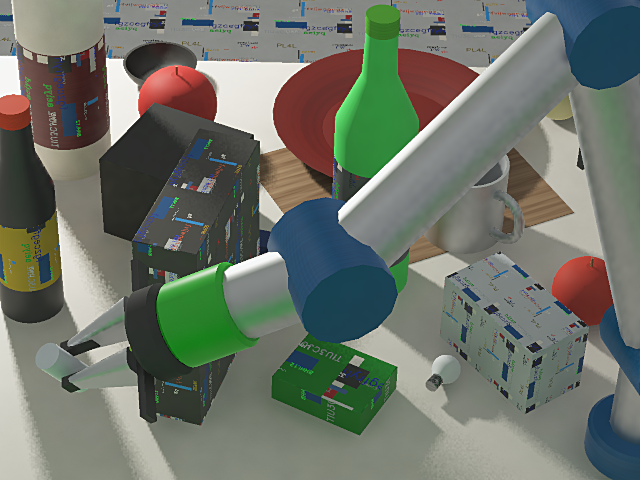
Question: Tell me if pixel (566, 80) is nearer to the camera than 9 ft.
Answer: yes

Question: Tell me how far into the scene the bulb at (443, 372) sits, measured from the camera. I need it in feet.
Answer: around 5.4 ft

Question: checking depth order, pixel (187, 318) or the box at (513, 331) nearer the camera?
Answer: pixel (187, 318)

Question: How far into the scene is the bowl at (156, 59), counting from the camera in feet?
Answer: around 6.6 ft

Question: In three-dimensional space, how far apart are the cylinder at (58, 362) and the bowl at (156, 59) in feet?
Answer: around 2.6 ft

